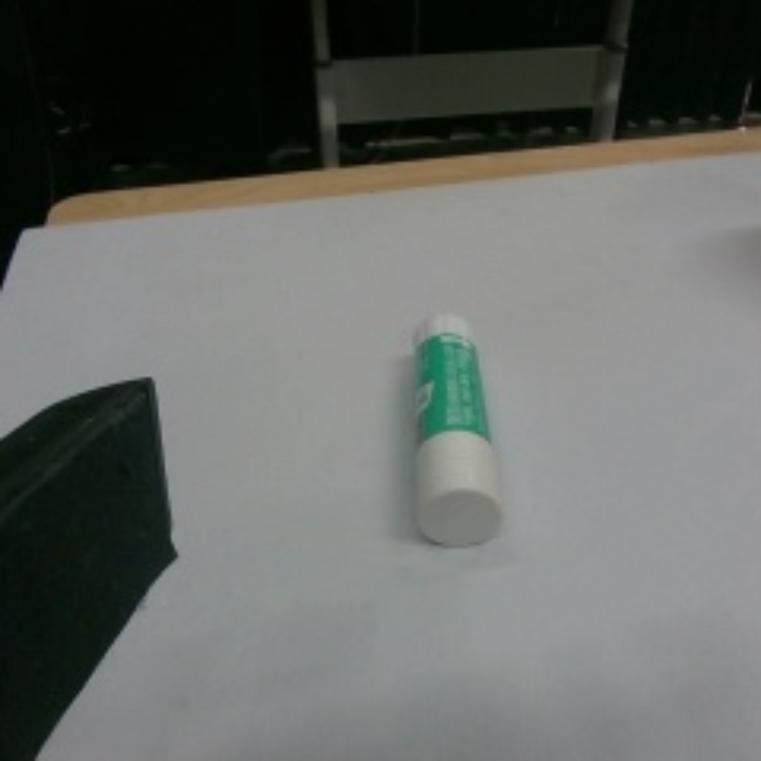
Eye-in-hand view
### Tell me the width of the glue stick in the real world. Reply in plain English.
About 22 millimeters.

